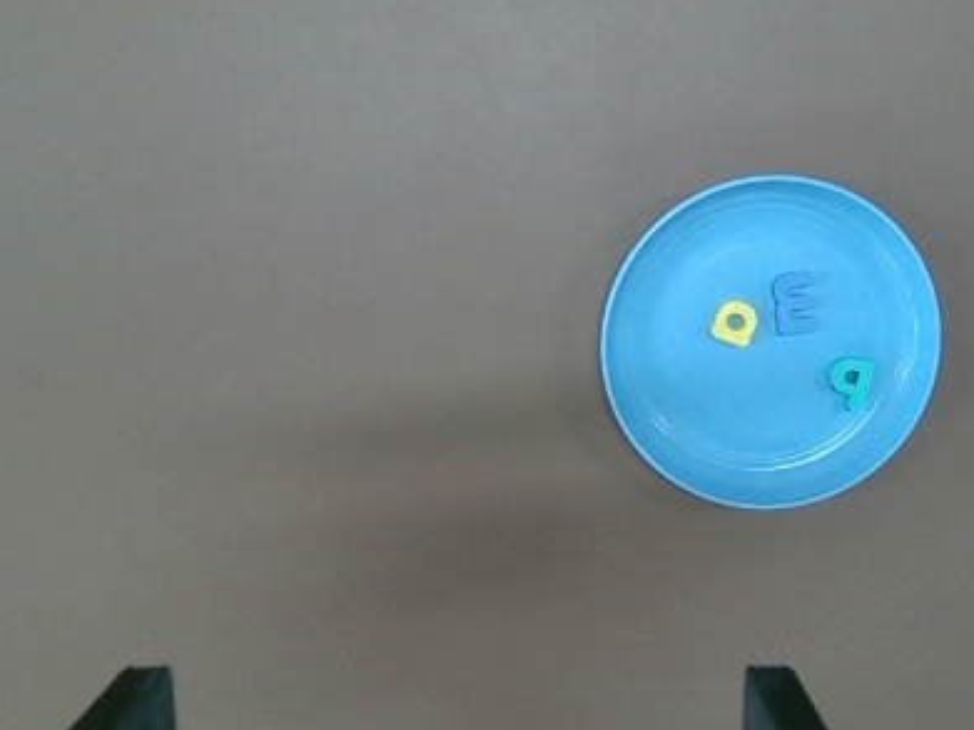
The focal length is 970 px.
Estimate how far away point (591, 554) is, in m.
0.601
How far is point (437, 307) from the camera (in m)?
0.581
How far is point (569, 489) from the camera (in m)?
0.596
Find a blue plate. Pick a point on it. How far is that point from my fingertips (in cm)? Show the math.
Where the fingertips would meet: at (462, 687), depth ~ 16.4 cm
Blue plate: at (773, 322), depth ~ 57.5 cm
Ahead = object depth - fingertip depth = 57.5 - 16.4 = 41.1 cm
Right of the fingertips ~ 15.9 cm
Down from the fingertips ~ -6.2 cm
Straight-line distance = sqrt(ahead**2 + right**2 + down**2) = sqrt(41.1**2 + 15.9**2 + (-6.2)**2) = 44.5 cm
